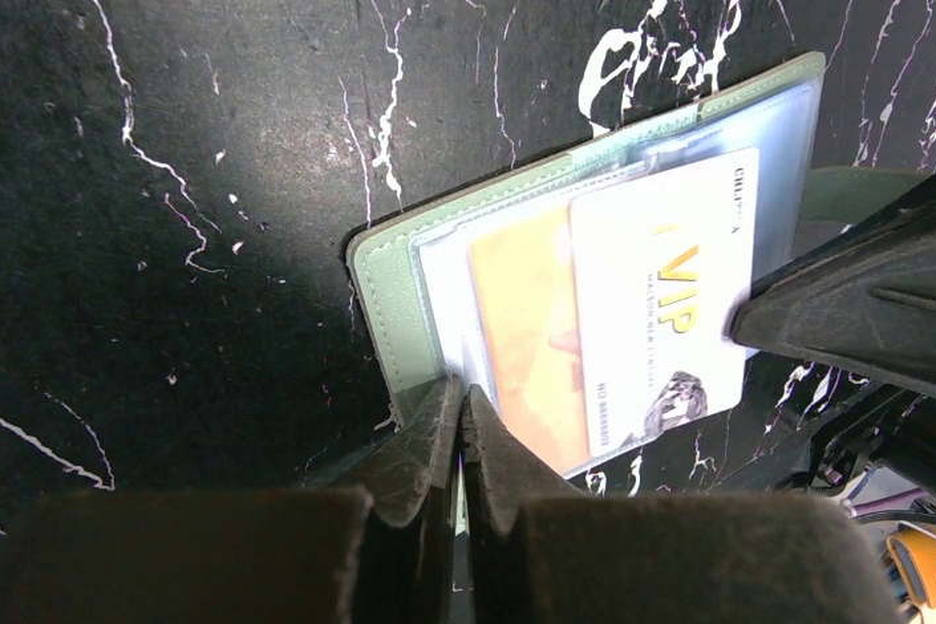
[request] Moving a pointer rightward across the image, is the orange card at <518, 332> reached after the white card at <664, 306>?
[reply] no
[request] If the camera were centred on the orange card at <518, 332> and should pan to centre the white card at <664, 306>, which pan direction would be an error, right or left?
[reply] left
